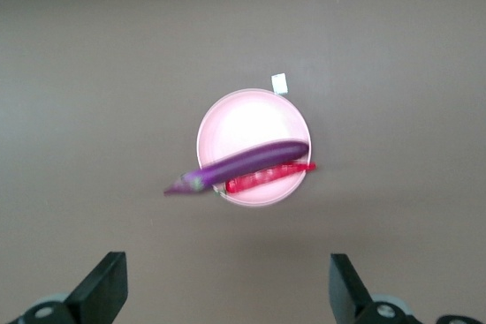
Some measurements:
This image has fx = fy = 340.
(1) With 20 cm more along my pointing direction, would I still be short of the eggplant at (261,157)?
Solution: yes
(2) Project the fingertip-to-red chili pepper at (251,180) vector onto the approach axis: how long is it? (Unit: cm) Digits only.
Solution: 42.1
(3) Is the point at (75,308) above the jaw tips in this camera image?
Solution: no
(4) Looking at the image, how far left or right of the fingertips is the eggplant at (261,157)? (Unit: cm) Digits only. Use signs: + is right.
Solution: 2.6
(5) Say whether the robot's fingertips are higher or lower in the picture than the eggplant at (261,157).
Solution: lower
